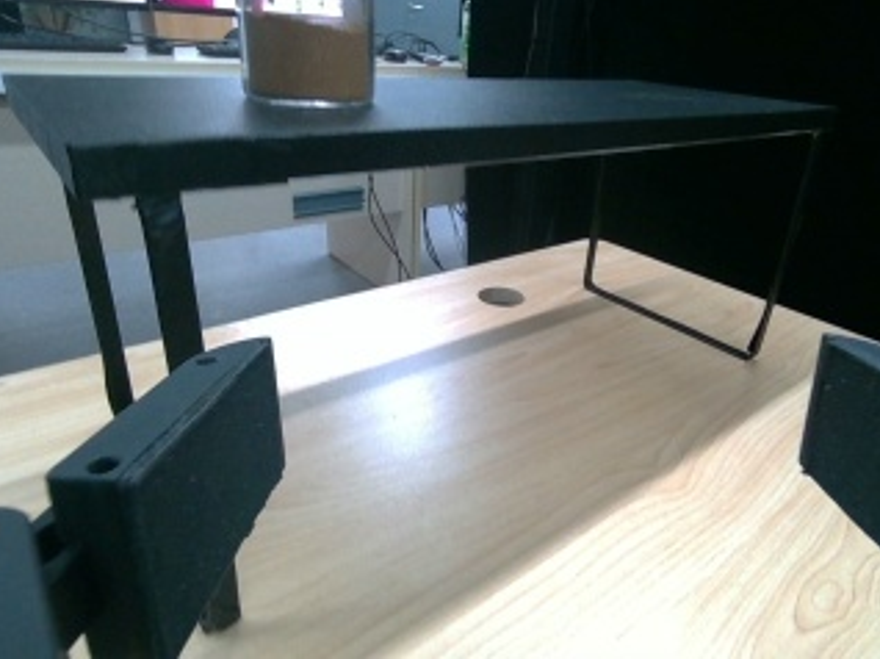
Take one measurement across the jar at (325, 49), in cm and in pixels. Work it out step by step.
Real span ~ 5.5 cm
Edges: (242, 49), (372, 49)
Span in pixels = 372 - 242 = 130 px
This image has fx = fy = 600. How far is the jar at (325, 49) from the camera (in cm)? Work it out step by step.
Depth = focal length * real span / span in pixels = 600 * 5.5 / 130 = 25.4 cm
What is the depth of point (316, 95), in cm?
25.8
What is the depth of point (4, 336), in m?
1.772
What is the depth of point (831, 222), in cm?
124.9
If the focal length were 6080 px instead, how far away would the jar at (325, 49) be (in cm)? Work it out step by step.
Depth = focal length * real span / span in pixels = 6080 * 5.5 / 130 = 257.2 cm
